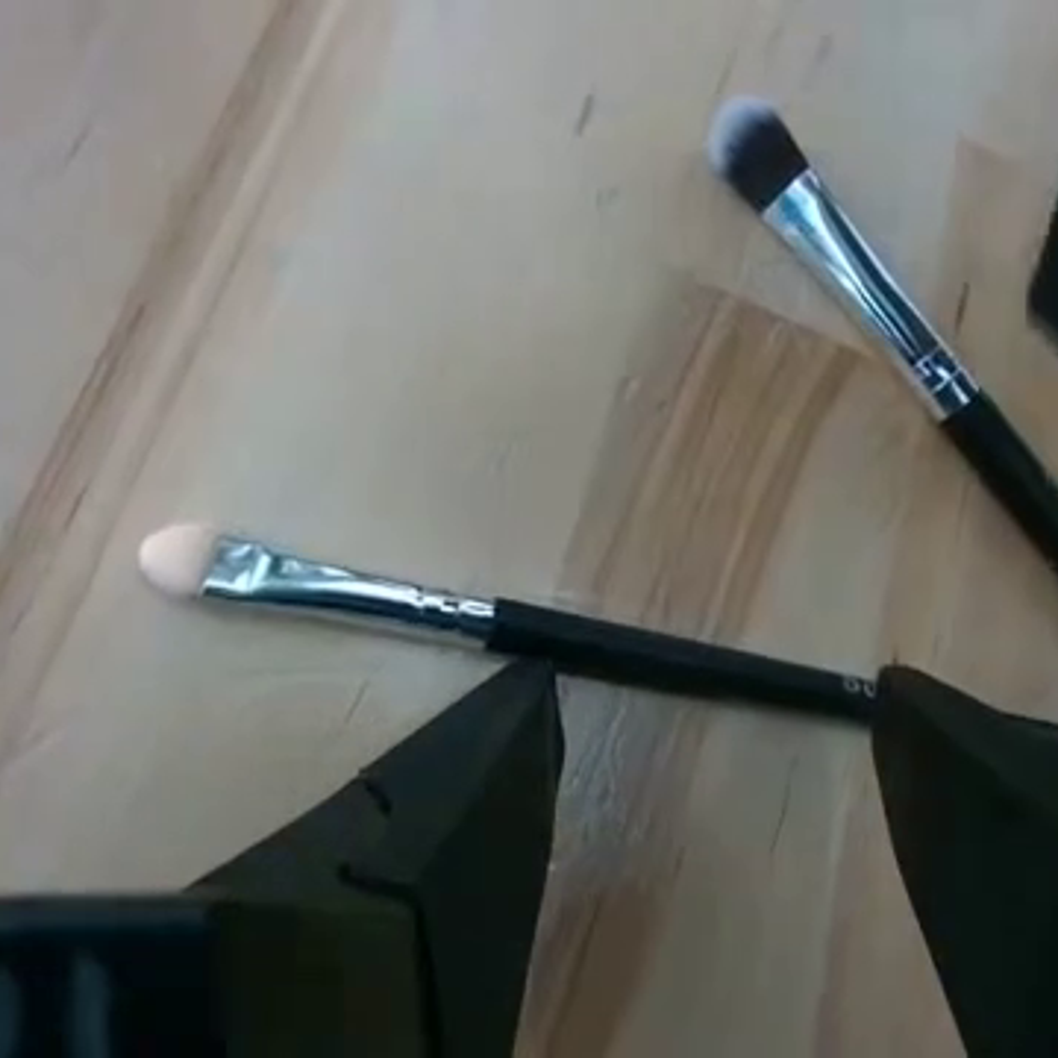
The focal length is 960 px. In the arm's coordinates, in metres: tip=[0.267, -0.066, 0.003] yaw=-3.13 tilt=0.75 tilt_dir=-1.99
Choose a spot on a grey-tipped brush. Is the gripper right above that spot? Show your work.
Grey-tipped brush: pixel (977, 442)
Spot straight below the gripper: (722, 703)
Gap right in the picture ~ 0.037 m
Gap up in the picture ~ 0.036 m
Picture right, in the arm's axes = (cos(yaw), sin(yaw)) = (cos(-3.13), sin(-3.13)) = (-1.000, -0.012)
Picture up, in the arm's axes = (-sin(yaw), cos(yaw)) = (0.012, -1.000)
Move = gap right * picture right + gap up * picture up = 0.037 * (-1.000, -0.012) + 0.036 * (0.012, -1.000) = (-0.037, -0.036) m
Target = tip + move = (0.267, -0.066) + (-0.037, -0.036) = (0.230, -0.102) m
Length of the move = sqrt((-0.037)**2 + (-0.036)**2) = 0.052 m
Lined up (within 0.02 m)? 0.052 >= 0.02, so no
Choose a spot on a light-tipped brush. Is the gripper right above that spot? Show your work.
Light-tipped brush: pixel (448, 612)
Spot straight below the gripper: (722, 703)
Gap right in the picture ~ -0.031 m
Gap up in the picture ~ 0.008 m
Picture right, in the arm's axes = (cos(yaw), sin(yaw)) = (cos(-3.13), sin(-3.13)) = (-1.000, -0.012)
Picture up, in the arm's axes = (-sin(yaw), cos(yaw)) = (0.012, -1.000)
Move = gap right * picture right + gap up * picture up = -0.031 * (-1.000, -0.012) + 0.008 * (0.012, -1.000) = (0.031, -0.008) m
Target = tip + move = (0.267, -0.066) + (0.031, -0.008) = (0.298, -0.074) m
Length of the move = sqrt(0.031**2 + (-0.008)**2) = 0.032 m
Lined up (within 0.02 m)? 0.032 >= 0.02, so no
